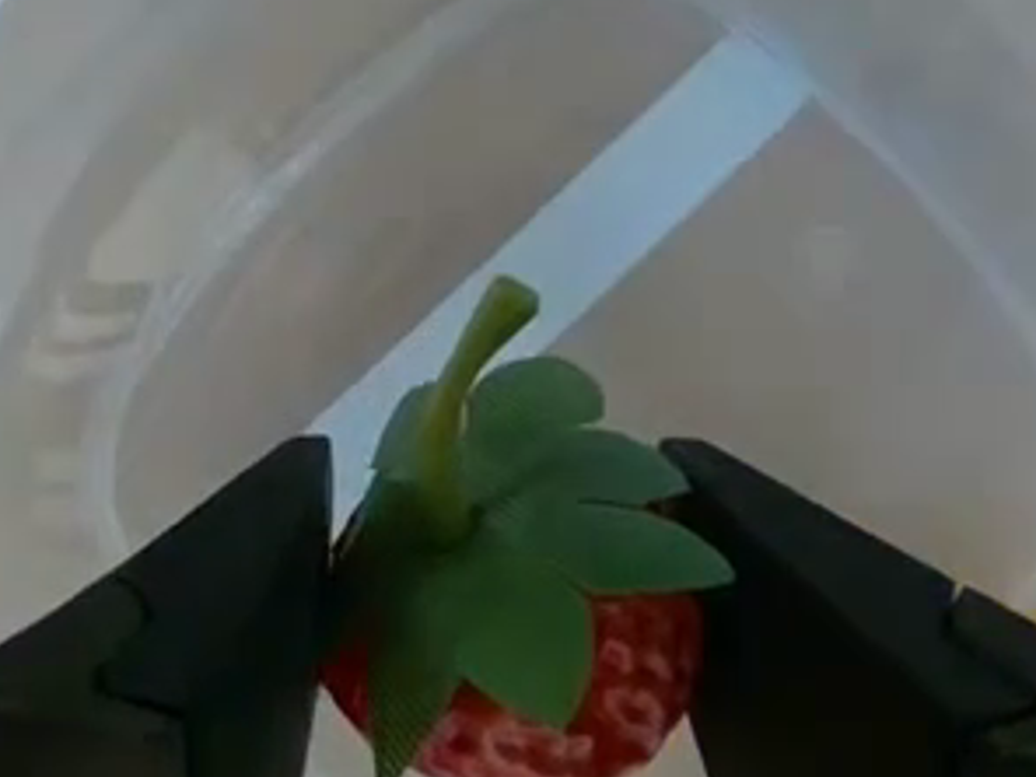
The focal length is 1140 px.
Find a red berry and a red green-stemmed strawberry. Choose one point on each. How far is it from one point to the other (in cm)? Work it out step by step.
Red berry: pixel (526, 764), depth ≈ 8.4 cm
Red green-stemmed strawberry: pixel (512, 666), depth ≈ 8.1 cm
Difference across the image ≈ 0.8 cm
Depth difference = 8.4 - 8.1 = 0.3 cm
Straight-line distance = √(difference across the image² + depth difference²) = √(0.8² + 0.3²) = 0.9 cm
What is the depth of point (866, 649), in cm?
6.6
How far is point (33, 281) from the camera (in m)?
0.140
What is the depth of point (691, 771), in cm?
14.3
